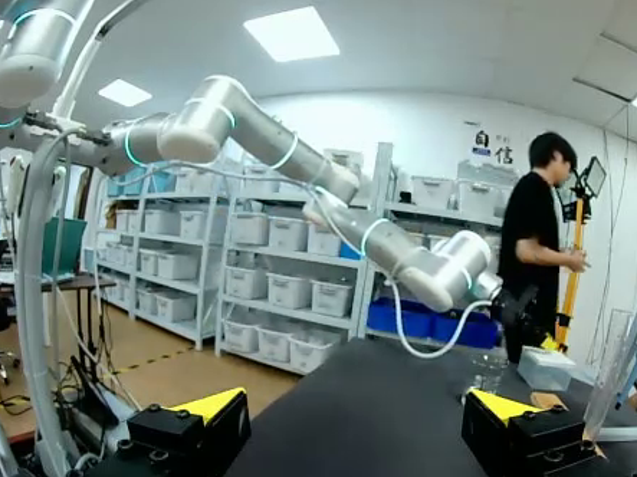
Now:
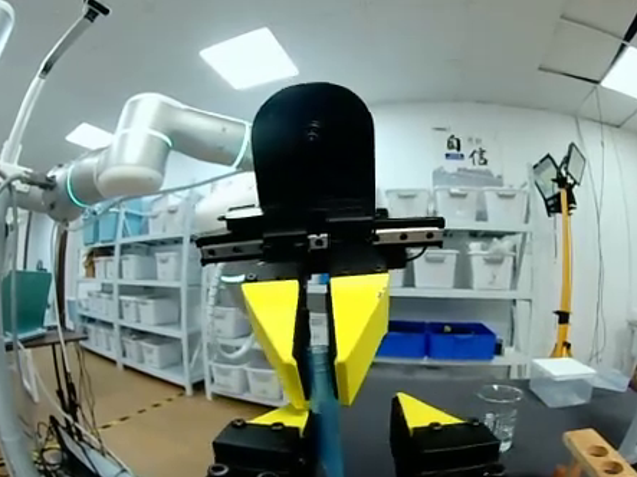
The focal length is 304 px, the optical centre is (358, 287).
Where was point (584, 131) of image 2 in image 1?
[610, 145]
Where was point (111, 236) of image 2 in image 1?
[136, 190]
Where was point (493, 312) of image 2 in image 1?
hidden
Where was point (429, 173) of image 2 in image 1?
[454, 164]
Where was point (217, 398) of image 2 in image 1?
[225, 355]
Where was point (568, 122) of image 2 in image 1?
[596, 134]
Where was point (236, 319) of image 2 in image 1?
[254, 281]
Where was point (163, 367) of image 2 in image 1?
[175, 320]
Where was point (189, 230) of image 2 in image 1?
[216, 192]
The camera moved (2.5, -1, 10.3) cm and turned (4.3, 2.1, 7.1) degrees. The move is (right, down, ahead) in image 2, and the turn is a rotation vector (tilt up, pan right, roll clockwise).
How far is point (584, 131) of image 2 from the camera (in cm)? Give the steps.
Match in image 1: (610, 145)
Lens distortion: too large to triangulate
Depth: about 196.9 cm
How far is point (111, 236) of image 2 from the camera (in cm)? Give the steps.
Match in image 1: (136, 190)
Lens distortion: too large to triangulate
Depth: about 250.2 cm
